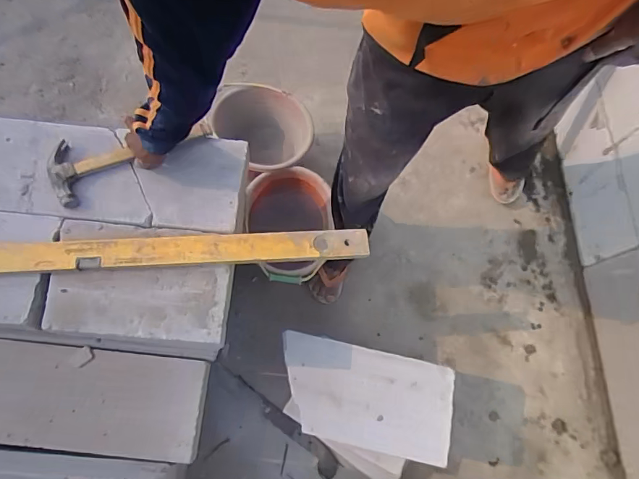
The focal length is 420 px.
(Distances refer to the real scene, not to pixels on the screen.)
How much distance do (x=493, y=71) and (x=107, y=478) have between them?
2.648ft

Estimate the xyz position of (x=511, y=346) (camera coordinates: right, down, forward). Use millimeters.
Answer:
(543, 305, 1252)

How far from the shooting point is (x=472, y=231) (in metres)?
1.38

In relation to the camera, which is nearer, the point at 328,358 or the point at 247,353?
the point at 328,358

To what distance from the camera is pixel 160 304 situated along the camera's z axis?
719 millimetres

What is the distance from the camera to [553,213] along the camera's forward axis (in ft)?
4.64

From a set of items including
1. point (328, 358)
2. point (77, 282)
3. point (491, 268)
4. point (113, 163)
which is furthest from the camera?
point (491, 268)

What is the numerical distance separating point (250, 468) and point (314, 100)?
1175 mm

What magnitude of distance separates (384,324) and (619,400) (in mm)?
627

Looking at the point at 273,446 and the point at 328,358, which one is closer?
the point at 328,358

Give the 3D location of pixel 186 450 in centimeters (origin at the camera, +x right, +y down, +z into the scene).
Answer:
(-27.4, 43.3, 84.7)

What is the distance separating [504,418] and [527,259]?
1.564 ft

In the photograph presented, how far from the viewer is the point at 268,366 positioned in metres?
1.17

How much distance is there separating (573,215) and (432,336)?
0.61 metres

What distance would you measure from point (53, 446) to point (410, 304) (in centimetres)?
95.4

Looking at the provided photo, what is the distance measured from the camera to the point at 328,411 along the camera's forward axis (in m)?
0.90

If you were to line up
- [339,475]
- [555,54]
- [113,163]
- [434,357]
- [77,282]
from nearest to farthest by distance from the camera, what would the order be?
[555,54]
[77,282]
[113,163]
[339,475]
[434,357]

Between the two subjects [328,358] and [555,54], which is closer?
[555,54]

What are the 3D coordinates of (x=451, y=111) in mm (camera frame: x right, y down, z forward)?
(201, -198, 668)

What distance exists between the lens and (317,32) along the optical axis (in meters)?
1.51

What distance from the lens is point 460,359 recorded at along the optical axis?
121.8 cm

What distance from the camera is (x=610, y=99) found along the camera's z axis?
1275 millimetres

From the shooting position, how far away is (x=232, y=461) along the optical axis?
1.07m
